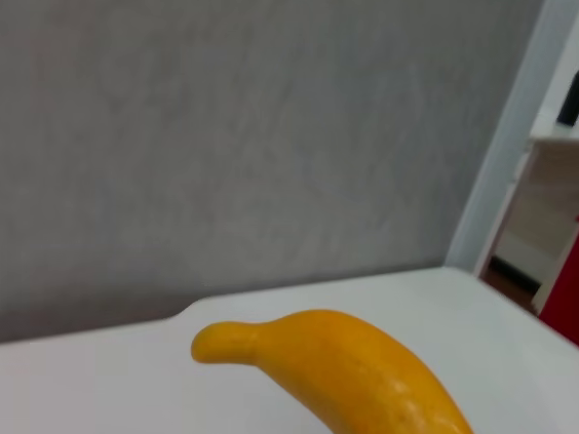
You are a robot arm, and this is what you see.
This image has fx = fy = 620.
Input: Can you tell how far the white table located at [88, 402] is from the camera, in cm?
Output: 46.0 cm
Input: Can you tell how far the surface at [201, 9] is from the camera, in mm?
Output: 489 mm
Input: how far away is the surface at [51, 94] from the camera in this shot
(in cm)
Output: 45.9 cm
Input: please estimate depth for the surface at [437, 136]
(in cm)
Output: 70.4 cm
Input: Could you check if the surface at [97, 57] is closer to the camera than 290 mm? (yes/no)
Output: no
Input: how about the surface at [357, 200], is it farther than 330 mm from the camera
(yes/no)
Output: yes
